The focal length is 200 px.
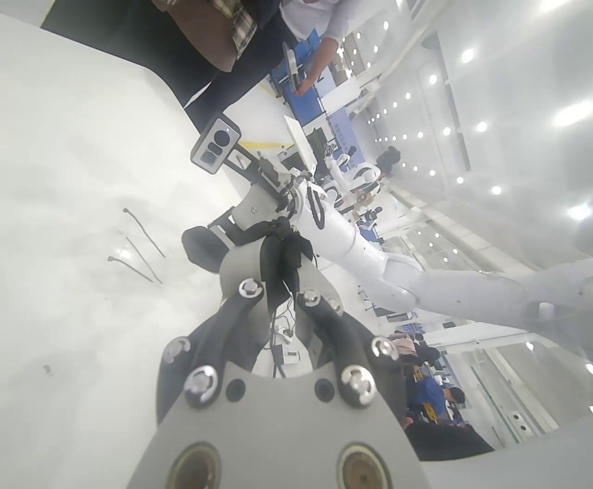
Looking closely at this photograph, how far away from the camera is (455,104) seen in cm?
445.3

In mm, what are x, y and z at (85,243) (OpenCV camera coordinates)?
(-247, 1, 256)

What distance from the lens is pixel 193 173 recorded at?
47.9 centimetres

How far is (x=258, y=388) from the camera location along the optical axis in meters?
0.061

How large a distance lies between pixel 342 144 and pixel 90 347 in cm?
653.6

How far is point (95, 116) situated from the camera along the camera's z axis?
32.7 cm

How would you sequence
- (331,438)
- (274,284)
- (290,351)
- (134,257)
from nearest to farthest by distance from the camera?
(331,438) < (274,284) < (134,257) < (290,351)

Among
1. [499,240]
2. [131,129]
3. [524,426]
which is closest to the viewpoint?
[131,129]

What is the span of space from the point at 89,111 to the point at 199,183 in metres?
0.203

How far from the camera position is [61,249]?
0.236 m

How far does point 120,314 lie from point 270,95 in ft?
18.381

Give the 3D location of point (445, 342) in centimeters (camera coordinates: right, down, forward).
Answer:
(324.9, 201.8, 418.9)

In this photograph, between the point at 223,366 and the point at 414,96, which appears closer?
the point at 223,366

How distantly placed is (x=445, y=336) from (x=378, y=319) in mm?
1324

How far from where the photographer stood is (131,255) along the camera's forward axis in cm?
29.7

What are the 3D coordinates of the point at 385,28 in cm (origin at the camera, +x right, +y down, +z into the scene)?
(248.4, -532.2, 512.8)

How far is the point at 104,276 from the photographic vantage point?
0.261 m

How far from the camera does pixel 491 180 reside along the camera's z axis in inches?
173.15

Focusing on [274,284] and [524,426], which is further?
[524,426]

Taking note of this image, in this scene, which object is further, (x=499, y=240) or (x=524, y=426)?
(x=499, y=240)

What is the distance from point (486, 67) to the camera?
12.068 feet

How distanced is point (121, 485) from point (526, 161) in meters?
5.894

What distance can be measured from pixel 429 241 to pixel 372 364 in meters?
7.221
